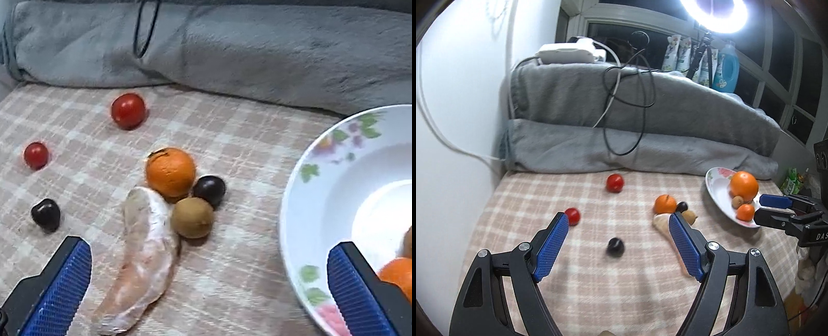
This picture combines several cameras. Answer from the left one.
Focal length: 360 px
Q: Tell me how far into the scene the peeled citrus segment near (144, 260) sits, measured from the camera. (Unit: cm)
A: 21.2
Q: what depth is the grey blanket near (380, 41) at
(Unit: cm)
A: 24.1
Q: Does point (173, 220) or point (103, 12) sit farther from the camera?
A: point (103, 12)
